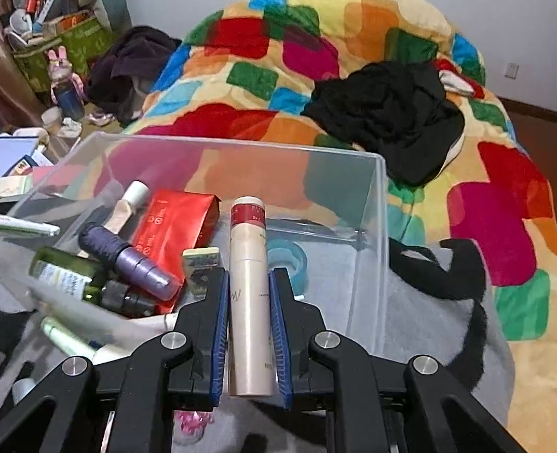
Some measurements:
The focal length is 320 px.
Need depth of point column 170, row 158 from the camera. The depth is 0.255 m.
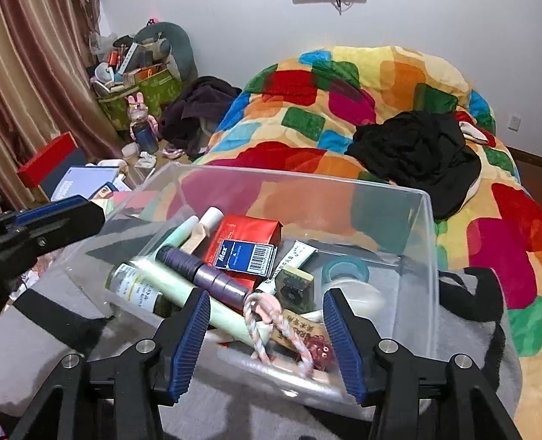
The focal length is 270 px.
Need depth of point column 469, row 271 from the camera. The depth is 0.229 m.
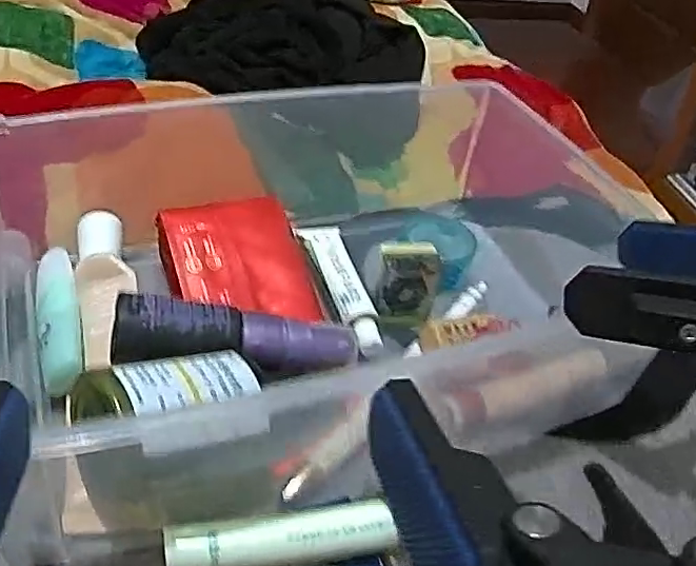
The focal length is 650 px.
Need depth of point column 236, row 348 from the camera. The depth is 0.218 m.
